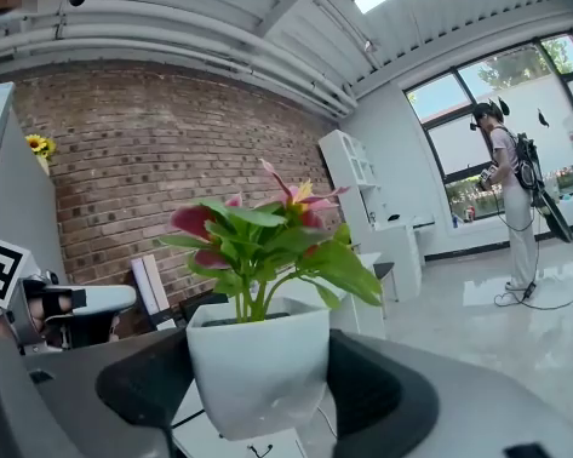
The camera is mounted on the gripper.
What's the additional depth of pixel 424,179 compared with the small white pot at 258,371, in feet? No need to be exact.
=> Approximately 7 ft
What's the depth to pixel 187,162, in feet? No need to be exact.
=> Approximately 3 ft
Give me the depth of pixel 268,195. I need it in feet. No need to be exact.
=> Approximately 5 ft
Estimate, in the real 3D scene, the distance from pixel 420,153 to the small white pot at 258,371. I need it in feet. No need to be exact.
=> Approximately 10 ft
